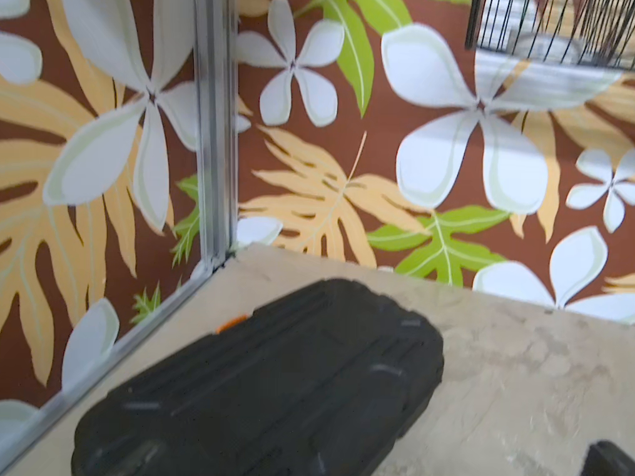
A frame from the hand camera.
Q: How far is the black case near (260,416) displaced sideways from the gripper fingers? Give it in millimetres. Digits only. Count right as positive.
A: -70
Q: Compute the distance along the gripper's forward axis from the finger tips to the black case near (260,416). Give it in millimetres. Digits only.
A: 114
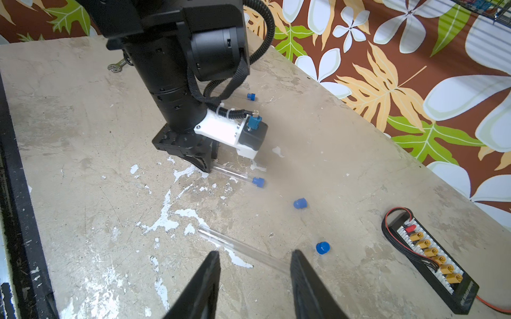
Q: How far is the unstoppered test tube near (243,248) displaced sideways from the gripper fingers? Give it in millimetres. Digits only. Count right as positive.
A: -18
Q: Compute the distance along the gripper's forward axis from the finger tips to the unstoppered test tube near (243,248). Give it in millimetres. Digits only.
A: 122
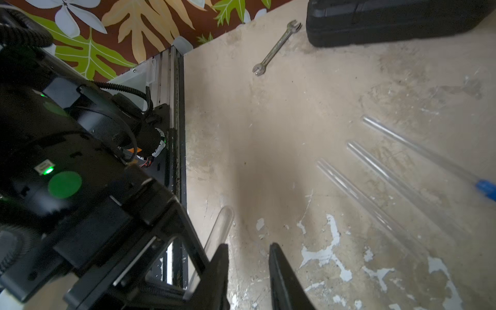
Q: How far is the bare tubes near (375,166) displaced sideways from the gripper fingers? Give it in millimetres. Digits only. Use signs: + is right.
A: 176
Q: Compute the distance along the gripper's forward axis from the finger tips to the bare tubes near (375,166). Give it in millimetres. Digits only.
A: 147
